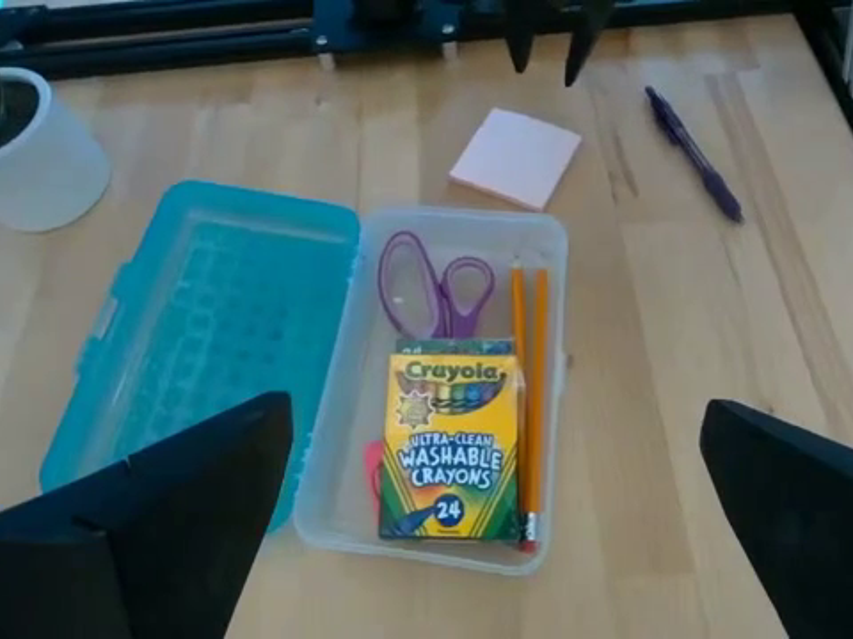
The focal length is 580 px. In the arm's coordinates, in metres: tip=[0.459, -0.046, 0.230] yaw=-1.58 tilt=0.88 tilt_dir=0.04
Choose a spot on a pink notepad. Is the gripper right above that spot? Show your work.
Pink notepad: at (518, 153)
Spot straight below the gripper: (494, 568)
Offset right in the image ≈ 0.031 m
Offset up in the image ≈ 0.294 m
Image right, in the arm's axes = (cos(yaw), sin(yaw)) = (cos(-1.58), sin(-1.58)) = (-0.009, -1.000)
Image up, in the arm's axes = (-sin(yaw), cos(yaw)) = (1.000, -0.009)
Move = offset right · image right + offset up · image up = 0.031 · (-0.009, -1.000) + 0.294 · (1.000, -0.009) = (0.294, -0.034) m
Goal = tip + move = (0.459, -0.046) + (0.294, -0.034) = (0.753, -0.080) m
Distance to move = √(0.294² + (-0.034)²) = 0.296 m
Lined up (within 0.02 m)? 0.296 ≥ 0.02, so no
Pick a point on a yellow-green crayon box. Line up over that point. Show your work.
Yellow-green crayon box: at (450, 487)
Spot straight below the gripper: (494, 568)
Offset right in the image ≈ -0.020 m
Offset up in the image ≈ 0.038 m
Image right, in the arm's axes = (cos(yaw), sin(yaw)) = (cos(-1.58), sin(-1.58)) = (-0.009, -1.000)
Image up, in the arm's axes = (-sin(yaw), cos(yaw)) = (1.000, -0.009)
Move = offset right · image right + offset up · image up = -0.020 · (-0.009, -1.000) + 0.038 · (1.000, -0.009) = (0.038, 0.020) m
Goal = tip + move = (0.459, -0.046) + (0.038, 0.020) = (0.497, -0.026) m
Distance to move = √(0.038² + 0.020²) = 0.043 m
Lined up before the move (within 0.02 m)? 0.043 ≥ 0.02, so no
